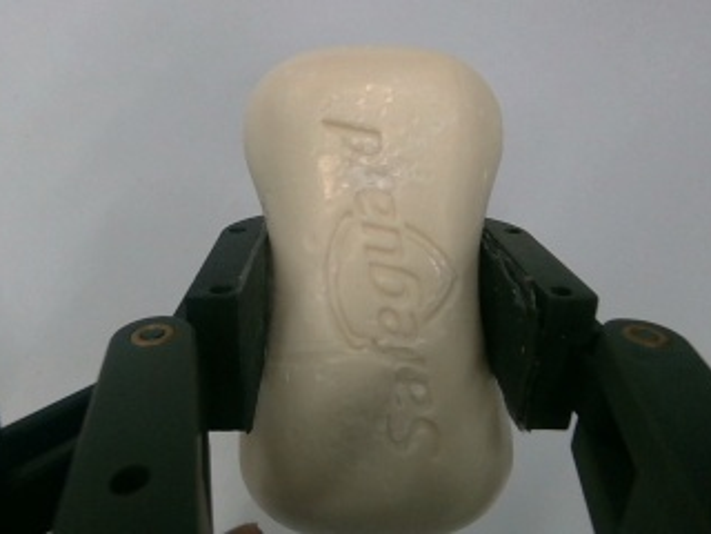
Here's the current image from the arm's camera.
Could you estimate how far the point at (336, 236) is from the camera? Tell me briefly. The distance between the lens and the point at (336, 236) is 9.0 cm.
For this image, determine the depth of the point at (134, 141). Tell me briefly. The range from the camera to the point at (134, 141) is 18.6 cm.
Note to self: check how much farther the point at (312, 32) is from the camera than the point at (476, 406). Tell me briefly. Depth-wise, the point at (312, 32) exceeds the point at (476, 406) by 10.2 cm.
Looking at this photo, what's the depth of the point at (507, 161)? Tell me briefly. The point at (507, 161) lies at roughly 19.0 cm from the camera.
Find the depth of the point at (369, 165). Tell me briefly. The point at (369, 165) has a depth from the camera of 9.0 cm.
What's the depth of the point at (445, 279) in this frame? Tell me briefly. Looking through the camera, the point at (445, 279) is about 9.2 cm away.
